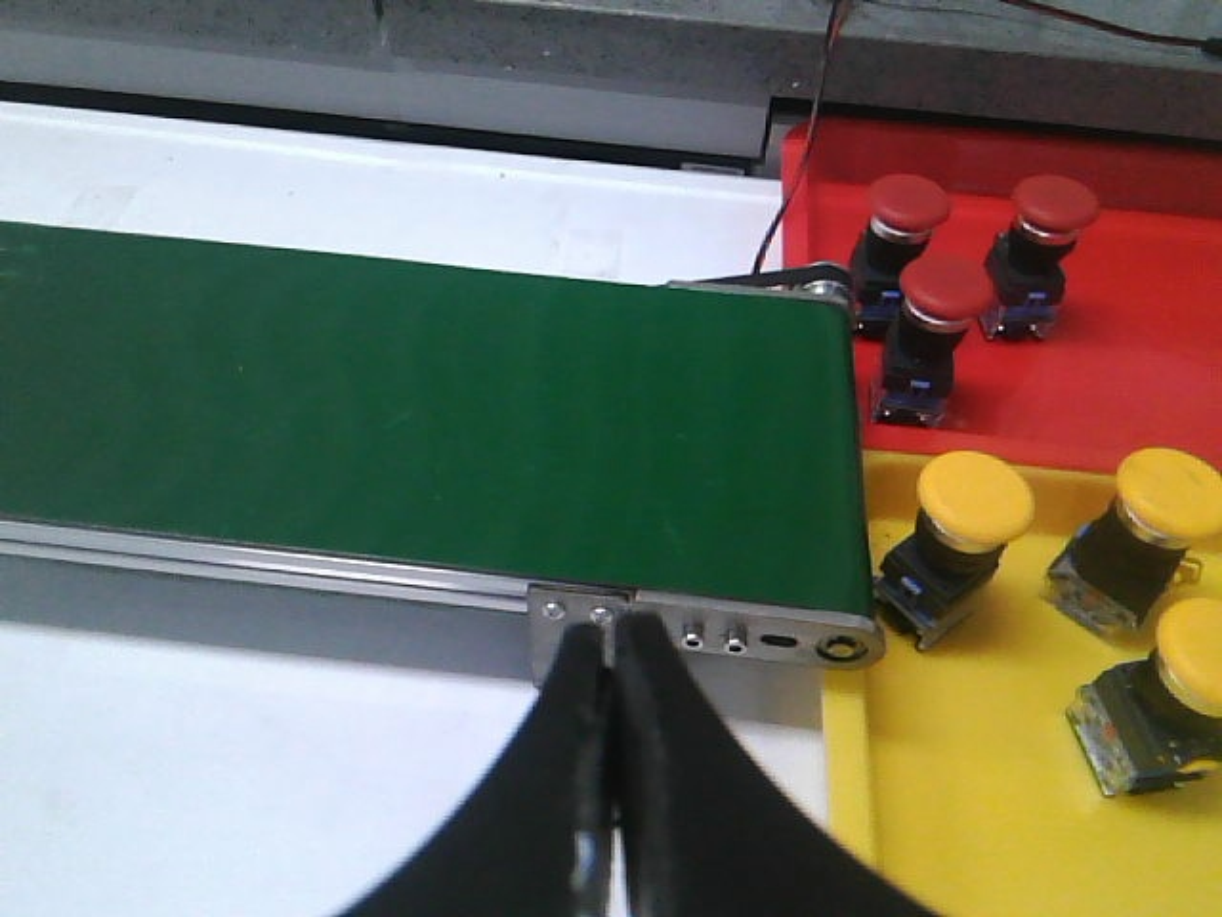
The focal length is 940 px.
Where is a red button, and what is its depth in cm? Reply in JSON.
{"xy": [905, 201], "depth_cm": 42.5}
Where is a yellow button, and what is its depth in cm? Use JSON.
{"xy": [969, 491], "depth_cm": 31.5}
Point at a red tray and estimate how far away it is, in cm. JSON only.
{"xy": [1121, 381], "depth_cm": 45.9}
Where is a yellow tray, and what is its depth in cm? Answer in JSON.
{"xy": [961, 778], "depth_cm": 33.0}
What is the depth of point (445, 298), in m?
0.384
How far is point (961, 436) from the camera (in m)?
0.399
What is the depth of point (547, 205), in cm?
54.8
